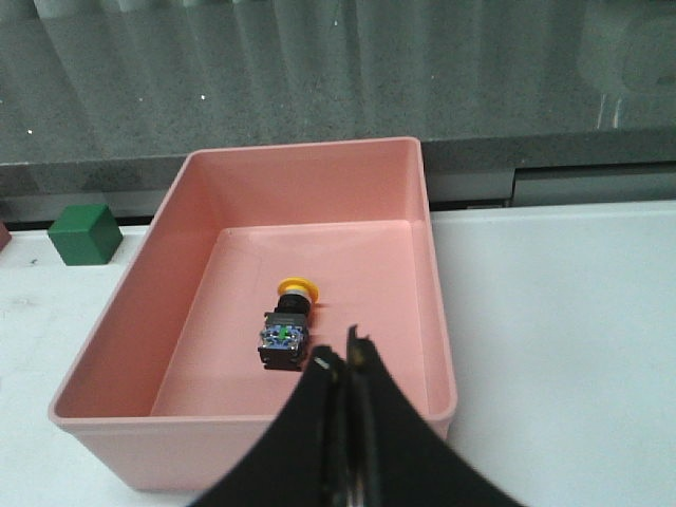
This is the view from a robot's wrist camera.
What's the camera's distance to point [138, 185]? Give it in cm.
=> 58.9 centimeters
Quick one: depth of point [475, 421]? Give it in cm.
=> 39.1 centimeters
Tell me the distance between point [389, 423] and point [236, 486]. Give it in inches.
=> 1.0 inches
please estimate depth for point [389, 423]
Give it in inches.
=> 3.2 inches
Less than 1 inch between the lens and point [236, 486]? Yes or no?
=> no
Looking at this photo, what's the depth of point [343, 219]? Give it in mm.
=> 587 millimeters
